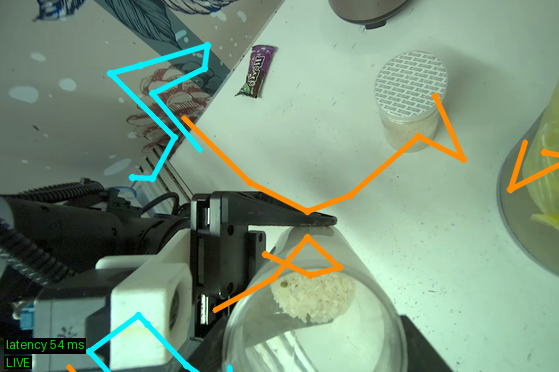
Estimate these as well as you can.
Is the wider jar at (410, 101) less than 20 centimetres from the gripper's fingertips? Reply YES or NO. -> NO
